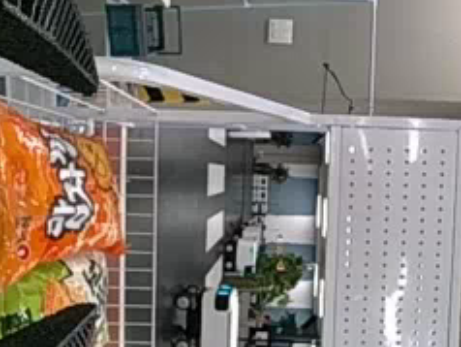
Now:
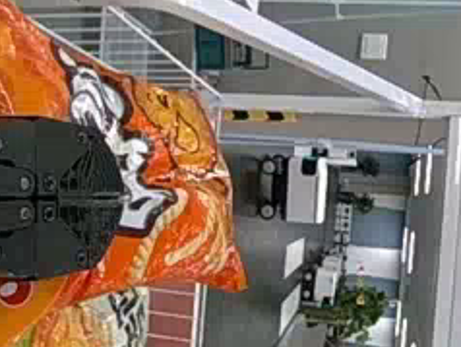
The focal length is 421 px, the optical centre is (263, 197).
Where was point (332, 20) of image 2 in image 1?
[239, 7]
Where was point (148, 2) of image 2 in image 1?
[126, 80]
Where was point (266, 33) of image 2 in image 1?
[201, 89]
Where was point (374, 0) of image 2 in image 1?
out of view
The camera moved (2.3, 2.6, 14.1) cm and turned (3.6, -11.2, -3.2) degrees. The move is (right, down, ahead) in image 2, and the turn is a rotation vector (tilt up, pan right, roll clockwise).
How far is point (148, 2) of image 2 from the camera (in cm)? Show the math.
Same point in image 1: (126, 80)
Lens distortion: small
Without the rotation = (126, 80) rotated by (-3.6, 11.2, 3.2) degrees = (220, 107)
Shift in y = 107 - 2 = 105 px
Pixels from centre = 107 - 197 = -90 px
Depth = (focal length * move down - pixels from centre * move ahead) / shift = (421 * 2.6 - (-90) * 14.1) / 105 = (1094.6 - (-1269)) / 105 = 2363.6 / 105 = 22.5 cm
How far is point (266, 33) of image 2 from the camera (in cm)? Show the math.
Same point in image 1: (201, 89)
Lens distortion: small
Without the rotation = (201, 89) rotated by (-3.6, 11.2, 3.2) degrees = (289, 117)
Shift in y = 117 - 33 = 84 px
Pixels from centre = 117 - 197 = -80 px
Depth = (focal length * move down - pixels from centre * move ahead) / shift = (421 * 2.6 - (-80) * 14.1) / 84 = (1094.6 - (-1128)) / 84 = 2222.6 / 84 = 26.5 cm
